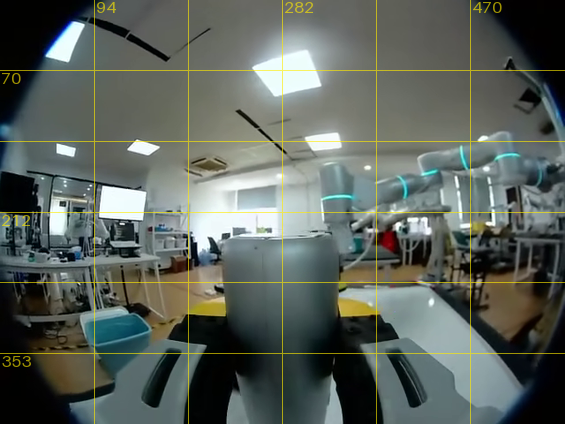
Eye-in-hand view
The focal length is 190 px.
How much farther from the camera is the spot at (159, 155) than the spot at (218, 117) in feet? Roughly 2.9 feet
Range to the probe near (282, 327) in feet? Roughly 0.2 feet
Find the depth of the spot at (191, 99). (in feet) Roughly 5.9 feet
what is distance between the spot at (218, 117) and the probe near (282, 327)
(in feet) Roughly 9.4 feet
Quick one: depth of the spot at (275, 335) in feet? Roughly 0.2 feet
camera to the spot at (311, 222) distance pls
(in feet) Roughly 16.6 feet
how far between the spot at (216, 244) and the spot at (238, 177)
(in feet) Roughly 6.8 feet
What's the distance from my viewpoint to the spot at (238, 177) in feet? Roughly 16.0 feet
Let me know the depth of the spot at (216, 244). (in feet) Roughly 17.1 feet
